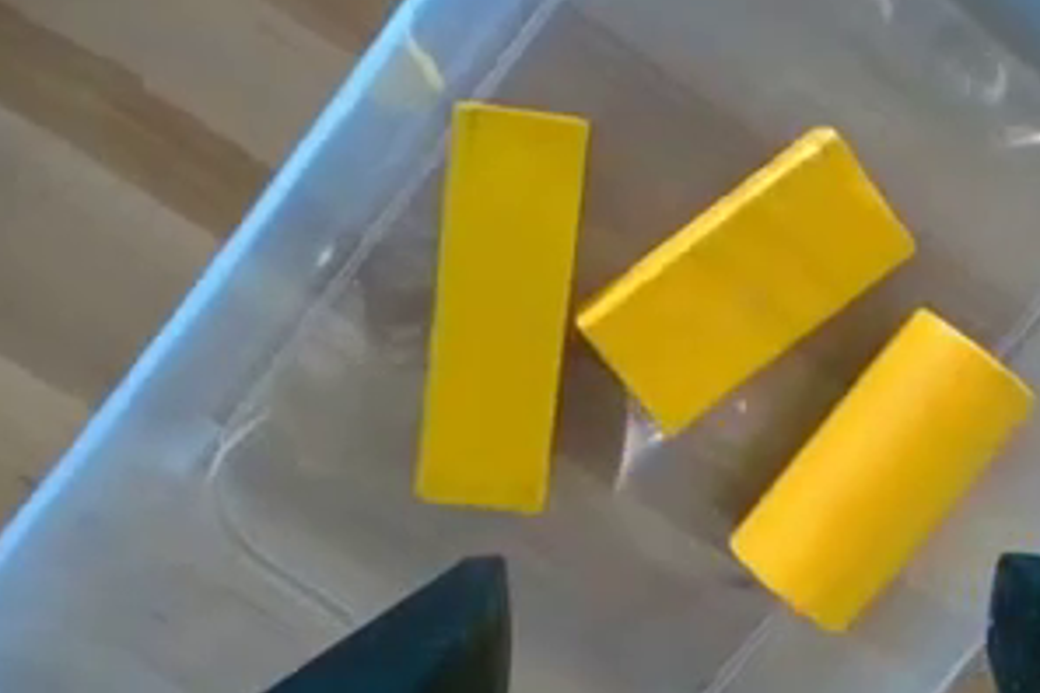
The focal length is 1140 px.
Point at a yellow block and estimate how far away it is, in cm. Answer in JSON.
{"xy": [800, 236], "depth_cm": 21.5}
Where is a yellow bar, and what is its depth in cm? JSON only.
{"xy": [908, 439], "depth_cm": 21.9}
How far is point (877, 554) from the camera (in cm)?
22.4
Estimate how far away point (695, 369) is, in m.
0.219
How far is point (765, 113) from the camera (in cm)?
22.8
